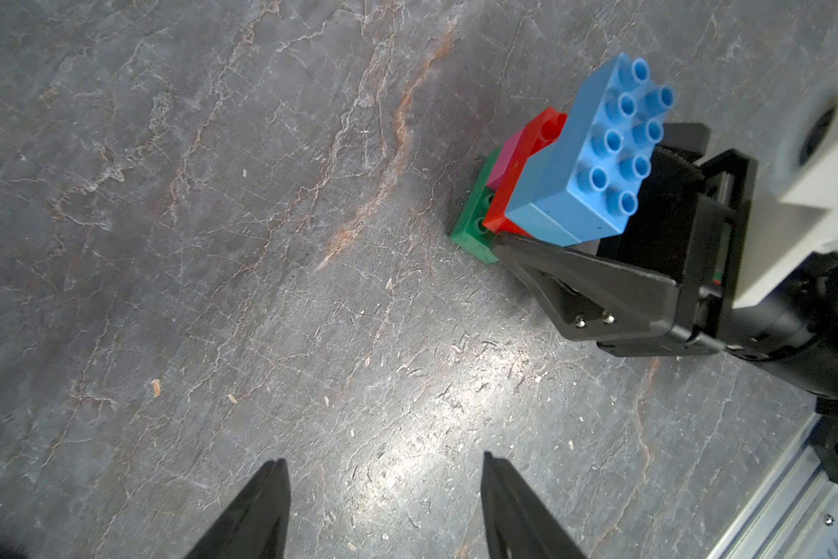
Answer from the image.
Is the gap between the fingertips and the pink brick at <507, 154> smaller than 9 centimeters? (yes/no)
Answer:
No
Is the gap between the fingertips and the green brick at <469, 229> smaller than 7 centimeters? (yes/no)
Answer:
No
